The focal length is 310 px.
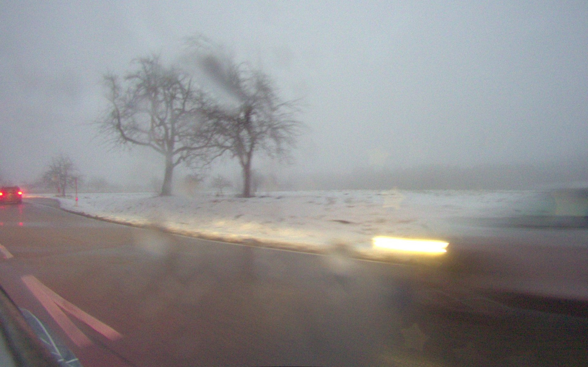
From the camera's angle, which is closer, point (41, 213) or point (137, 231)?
point (137, 231)

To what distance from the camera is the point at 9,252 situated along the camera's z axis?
7.63 meters

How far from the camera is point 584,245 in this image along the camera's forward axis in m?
2.80

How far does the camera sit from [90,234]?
10.8m

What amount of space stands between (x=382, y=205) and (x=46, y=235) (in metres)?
11.6

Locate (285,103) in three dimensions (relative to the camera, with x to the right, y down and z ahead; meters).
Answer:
(-0.03, -0.60, 2.38)

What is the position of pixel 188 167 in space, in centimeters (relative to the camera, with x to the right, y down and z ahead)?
(-530, -76, 1603)

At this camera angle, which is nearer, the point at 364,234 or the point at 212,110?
the point at 212,110

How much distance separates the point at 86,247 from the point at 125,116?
1176cm

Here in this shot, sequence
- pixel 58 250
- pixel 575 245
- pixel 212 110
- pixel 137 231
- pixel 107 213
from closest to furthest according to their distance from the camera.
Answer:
pixel 212 110 → pixel 575 245 → pixel 58 250 → pixel 137 231 → pixel 107 213

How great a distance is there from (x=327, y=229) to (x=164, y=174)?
15.3 meters

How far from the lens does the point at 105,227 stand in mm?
12729

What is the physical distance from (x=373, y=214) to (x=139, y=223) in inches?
396

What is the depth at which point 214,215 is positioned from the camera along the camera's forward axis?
47.3 ft

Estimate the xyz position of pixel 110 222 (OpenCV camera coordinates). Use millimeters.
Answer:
(-8545, 1844, 14570)

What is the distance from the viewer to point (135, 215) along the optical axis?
61.7 ft

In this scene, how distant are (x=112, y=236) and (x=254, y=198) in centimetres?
790

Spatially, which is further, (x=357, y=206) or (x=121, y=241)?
(x=357, y=206)

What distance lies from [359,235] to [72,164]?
5924 centimetres

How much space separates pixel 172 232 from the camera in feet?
35.4

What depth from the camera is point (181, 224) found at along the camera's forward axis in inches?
545

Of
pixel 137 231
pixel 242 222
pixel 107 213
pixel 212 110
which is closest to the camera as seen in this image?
pixel 212 110

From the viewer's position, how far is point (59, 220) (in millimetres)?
15985
